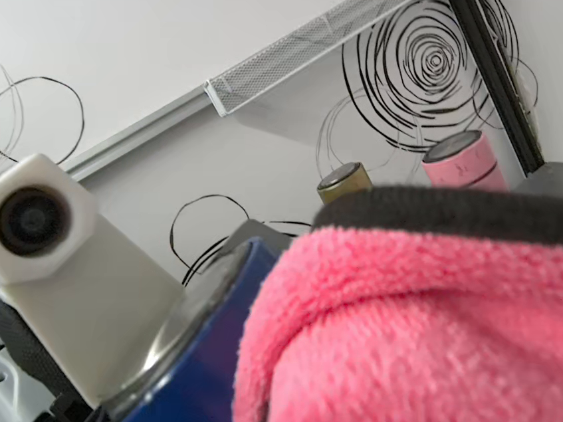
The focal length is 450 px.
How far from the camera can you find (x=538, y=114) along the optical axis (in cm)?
76.5

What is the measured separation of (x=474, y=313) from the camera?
62 millimetres

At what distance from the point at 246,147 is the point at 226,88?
107mm

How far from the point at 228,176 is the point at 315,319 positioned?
0.65 meters

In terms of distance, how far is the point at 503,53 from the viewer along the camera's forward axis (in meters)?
0.76

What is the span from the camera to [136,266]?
0.586 feet

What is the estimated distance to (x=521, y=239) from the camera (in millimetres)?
59

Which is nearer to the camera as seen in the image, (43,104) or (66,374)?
(66,374)

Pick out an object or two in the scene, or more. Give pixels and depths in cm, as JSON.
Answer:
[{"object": "cloth", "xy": [522, 387], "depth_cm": 5.6}]

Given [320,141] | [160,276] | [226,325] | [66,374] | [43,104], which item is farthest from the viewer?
[320,141]

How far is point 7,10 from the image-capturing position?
614 mm

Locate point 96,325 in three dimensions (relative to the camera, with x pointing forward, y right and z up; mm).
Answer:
(164, -63, -36)

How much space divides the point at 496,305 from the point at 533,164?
0.87m

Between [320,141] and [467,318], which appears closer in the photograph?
[467,318]

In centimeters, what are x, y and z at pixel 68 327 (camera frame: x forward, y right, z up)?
(15.7, -6.9, -3.5)

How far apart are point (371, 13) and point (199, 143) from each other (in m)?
0.34

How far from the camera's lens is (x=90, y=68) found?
2.116 feet

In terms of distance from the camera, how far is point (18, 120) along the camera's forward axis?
2.083 feet
